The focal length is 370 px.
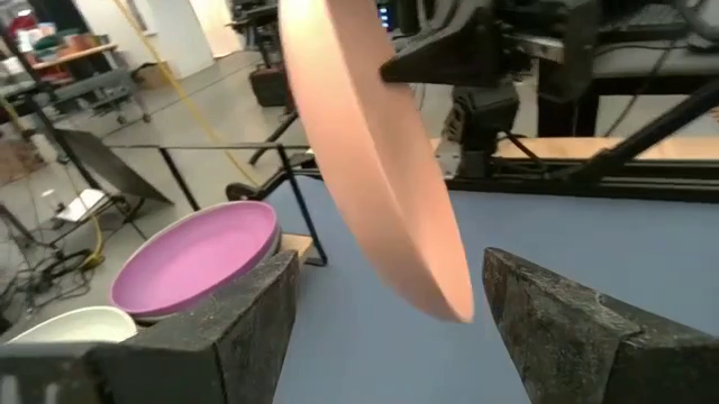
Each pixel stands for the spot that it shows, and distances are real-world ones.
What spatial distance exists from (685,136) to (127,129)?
15.896 feet

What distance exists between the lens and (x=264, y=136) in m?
3.119

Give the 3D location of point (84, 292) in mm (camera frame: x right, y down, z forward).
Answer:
(-1603, 503, 2078)

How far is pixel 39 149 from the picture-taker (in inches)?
141.18

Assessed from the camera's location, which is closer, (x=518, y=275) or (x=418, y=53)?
(x=518, y=275)

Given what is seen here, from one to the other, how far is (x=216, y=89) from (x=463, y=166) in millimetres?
4833

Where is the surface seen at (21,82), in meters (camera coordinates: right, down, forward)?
(-2.288, -0.826, 2.423)

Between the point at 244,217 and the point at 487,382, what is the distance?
32.8cm

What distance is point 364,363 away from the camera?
0.348 m

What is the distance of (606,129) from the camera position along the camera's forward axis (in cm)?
69.3

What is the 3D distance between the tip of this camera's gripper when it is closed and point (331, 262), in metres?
0.377

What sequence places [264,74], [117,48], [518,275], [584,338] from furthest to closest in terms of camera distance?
[117,48]
[264,74]
[518,275]
[584,338]

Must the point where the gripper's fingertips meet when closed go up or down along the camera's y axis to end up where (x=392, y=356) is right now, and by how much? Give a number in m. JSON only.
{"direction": "down", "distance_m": 0.126}

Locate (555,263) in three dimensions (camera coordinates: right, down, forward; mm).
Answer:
(213, 64, 399)

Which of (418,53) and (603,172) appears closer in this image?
(418,53)

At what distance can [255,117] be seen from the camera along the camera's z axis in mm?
3593

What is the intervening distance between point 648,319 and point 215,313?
77 mm

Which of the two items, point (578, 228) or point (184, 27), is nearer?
point (578, 228)

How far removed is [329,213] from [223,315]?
509 mm

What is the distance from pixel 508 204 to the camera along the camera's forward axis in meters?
0.501

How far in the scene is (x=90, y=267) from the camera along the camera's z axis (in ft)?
7.472

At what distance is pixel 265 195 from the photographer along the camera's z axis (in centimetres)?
64.3

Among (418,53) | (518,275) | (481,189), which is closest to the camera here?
(518,275)

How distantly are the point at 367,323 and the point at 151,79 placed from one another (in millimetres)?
5657

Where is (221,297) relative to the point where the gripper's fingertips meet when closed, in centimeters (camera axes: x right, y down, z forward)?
(-3.8, -0.1, -3.7)

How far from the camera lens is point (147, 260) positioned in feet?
1.397

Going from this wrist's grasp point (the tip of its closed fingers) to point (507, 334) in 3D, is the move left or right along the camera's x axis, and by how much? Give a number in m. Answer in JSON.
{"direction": "right", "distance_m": 0.027}
